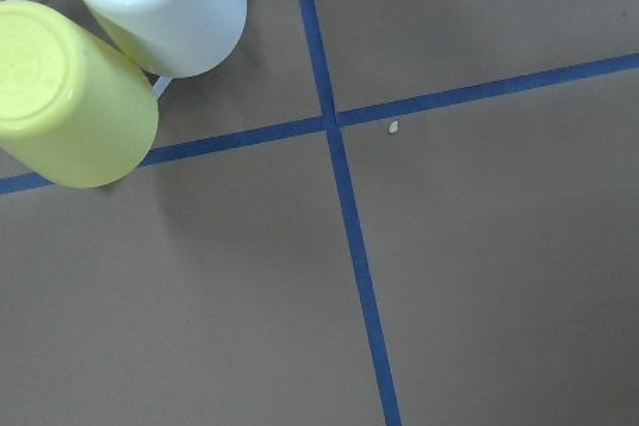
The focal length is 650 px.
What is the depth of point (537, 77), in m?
0.428
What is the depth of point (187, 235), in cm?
41.5
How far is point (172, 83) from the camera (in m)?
0.420
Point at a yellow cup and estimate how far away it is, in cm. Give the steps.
Pixel: (48, 91)
Endpoints: (10, 152), (91, 33)
Span in pixels = √((91 − 10)² + (152 − 33)²) = 144 px
True span ≈ 6.1 cm
Depth = focal length × true span ÷ span in pixels = 650 × 6.1 ÷ 144 = 27.5 cm
